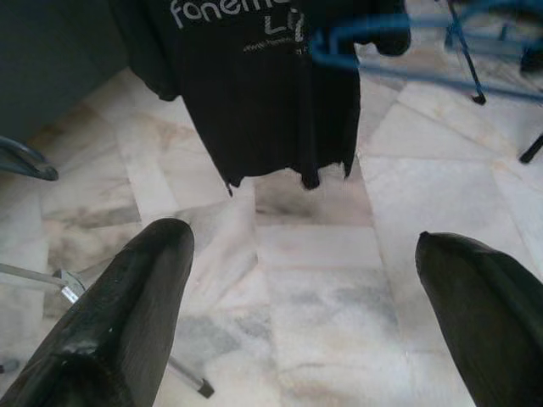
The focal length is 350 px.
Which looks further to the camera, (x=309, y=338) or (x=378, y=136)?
(x=378, y=136)

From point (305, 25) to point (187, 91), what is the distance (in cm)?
23.3

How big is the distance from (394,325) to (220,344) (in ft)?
1.36

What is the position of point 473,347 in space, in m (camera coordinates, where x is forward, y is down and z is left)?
(0.076, 0.031, -0.044)

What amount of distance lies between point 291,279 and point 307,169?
0.30m

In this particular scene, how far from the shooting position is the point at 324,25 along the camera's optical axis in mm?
473

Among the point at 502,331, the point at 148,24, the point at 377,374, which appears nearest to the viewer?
the point at 502,331

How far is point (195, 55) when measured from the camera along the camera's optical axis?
53.8cm

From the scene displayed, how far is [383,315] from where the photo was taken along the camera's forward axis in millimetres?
791

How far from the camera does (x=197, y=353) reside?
0.85 meters

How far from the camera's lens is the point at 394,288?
81.4cm

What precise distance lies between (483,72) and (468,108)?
15.6 centimetres

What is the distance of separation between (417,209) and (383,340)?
34.1 cm

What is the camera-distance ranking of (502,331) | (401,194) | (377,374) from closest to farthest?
(502,331) → (377,374) → (401,194)

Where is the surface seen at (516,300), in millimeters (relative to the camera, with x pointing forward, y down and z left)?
(66, 18, -46)

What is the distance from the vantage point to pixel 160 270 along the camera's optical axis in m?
0.08

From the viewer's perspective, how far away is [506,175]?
0.89 metres

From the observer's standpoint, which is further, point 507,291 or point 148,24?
point 148,24

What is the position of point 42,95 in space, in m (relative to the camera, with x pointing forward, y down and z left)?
(0.987, -0.311, 0.660)

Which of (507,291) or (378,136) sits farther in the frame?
(378,136)

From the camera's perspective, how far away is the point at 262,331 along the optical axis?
83.8 centimetres

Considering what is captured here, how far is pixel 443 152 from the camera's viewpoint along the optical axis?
37.80 inches
